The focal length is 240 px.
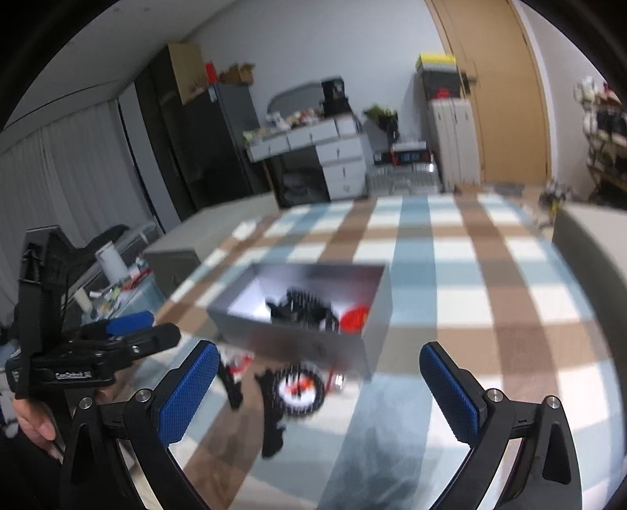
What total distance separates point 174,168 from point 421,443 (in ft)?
9.70

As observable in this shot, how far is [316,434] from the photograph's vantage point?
16.4 cm

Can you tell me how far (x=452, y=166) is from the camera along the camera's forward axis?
1319 mm

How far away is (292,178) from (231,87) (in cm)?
110.1

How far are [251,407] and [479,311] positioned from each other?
25.4 cm

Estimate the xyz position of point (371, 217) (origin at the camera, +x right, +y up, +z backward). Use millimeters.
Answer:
(109, 116, -497)

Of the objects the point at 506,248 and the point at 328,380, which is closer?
the point at 328,380

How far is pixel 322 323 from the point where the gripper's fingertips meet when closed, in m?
0.09

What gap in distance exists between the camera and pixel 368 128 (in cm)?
173.4

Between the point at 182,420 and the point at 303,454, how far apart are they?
129 mm

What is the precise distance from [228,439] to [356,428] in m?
0.12

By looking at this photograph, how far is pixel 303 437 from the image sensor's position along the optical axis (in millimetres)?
164

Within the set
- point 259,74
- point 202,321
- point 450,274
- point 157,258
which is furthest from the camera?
point 259,74

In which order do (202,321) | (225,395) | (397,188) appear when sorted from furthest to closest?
(397,188), (202,321), (225,395)

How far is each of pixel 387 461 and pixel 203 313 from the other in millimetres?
336

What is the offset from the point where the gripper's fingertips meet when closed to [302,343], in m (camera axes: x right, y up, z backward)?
(-0.016, -0.024, -0.070)

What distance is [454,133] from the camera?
3.899 ft

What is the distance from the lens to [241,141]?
5.994ft

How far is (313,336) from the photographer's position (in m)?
0.19

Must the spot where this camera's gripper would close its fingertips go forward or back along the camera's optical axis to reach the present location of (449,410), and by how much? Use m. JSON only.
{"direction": "back", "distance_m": 0.059}

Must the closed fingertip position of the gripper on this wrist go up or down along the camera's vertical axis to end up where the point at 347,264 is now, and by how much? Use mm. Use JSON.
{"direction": "up", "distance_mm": 45}

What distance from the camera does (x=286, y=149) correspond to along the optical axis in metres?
1.69

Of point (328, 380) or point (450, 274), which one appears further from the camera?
point (450, 274)

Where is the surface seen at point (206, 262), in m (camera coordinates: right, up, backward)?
(-0.269, 0.024, -0.527)

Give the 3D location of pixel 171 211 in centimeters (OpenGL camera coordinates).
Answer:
(-188.5, 77.1, -256.4)

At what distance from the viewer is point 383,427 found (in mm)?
156

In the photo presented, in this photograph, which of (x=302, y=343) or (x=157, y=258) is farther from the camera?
(x=157, y=258)
